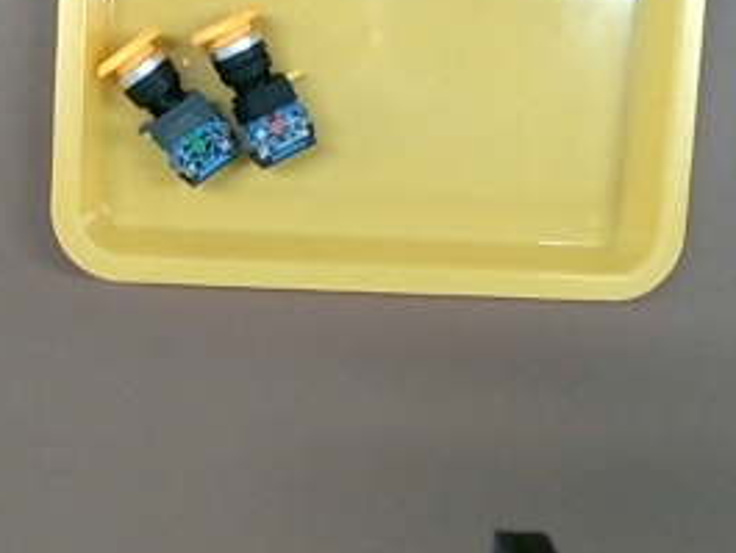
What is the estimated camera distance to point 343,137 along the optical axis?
22.97 inches

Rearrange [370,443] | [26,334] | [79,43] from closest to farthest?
[79,43] → [26,334] → [370,443]

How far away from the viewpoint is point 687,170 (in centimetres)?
59.6

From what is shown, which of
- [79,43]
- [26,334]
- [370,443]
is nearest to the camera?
[79,43]

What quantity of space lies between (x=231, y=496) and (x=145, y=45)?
0.836 feet

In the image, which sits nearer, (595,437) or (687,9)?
(687,9)

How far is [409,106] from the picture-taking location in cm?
58.6

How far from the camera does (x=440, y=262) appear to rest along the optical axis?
0.591 m

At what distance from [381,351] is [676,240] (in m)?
0.171

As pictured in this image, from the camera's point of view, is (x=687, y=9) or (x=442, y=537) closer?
(x=687, y=9)

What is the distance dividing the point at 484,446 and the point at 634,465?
8.8 cm

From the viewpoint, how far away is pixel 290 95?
544 millimetres

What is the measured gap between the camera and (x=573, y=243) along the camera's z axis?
2.018 feet

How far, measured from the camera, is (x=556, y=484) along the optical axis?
0.639 metres

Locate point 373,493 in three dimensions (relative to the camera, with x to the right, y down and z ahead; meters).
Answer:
(0.002, 0.121, 0.624)

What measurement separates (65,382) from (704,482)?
0.368 m

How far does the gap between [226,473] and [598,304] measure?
0.228m

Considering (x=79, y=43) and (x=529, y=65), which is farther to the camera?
(x=529, y=65)

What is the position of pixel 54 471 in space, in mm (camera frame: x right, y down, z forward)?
(-174, 107, 594)

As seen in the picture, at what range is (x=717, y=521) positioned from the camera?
2.160 feet

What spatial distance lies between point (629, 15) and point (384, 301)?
0.677 ft

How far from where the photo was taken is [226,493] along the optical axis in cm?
61.1

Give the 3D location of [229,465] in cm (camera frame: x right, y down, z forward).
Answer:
(-7.8, 10.4, 60.9)
